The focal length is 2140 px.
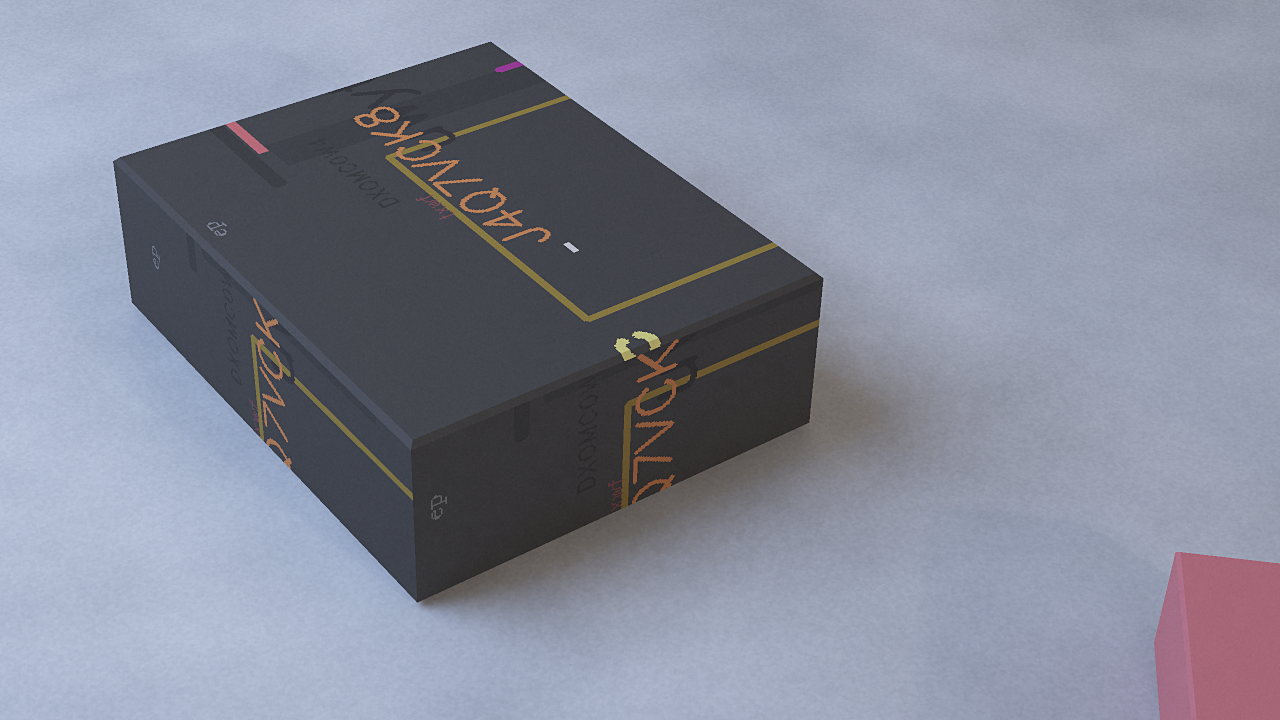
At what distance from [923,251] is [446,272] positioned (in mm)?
94

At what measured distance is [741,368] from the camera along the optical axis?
29.8cm

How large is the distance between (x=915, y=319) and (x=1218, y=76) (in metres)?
0.11

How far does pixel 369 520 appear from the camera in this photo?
0.933 ft

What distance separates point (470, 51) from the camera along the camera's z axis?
0.35m

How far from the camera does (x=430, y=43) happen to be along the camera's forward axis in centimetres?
40.7

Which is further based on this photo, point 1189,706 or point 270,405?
point 270,405

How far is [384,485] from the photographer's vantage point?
27.6 centimetres

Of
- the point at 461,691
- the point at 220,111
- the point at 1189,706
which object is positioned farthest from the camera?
the point at 220,111

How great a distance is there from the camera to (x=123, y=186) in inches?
12.53

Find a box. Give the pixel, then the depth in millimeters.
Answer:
(466, 308), 289 millimeters

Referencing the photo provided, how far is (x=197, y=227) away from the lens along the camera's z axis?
0.30 metres

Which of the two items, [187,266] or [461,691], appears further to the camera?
[187,266]

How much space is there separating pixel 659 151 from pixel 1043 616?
0.419 ft

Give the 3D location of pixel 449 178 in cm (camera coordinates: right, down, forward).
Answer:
(-2.8, -2.7, 31.6)

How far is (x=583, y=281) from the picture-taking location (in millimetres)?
295

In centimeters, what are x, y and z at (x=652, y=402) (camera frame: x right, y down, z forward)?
(0.2, 0.6, 29.0)

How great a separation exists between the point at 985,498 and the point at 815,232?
2.80 inches
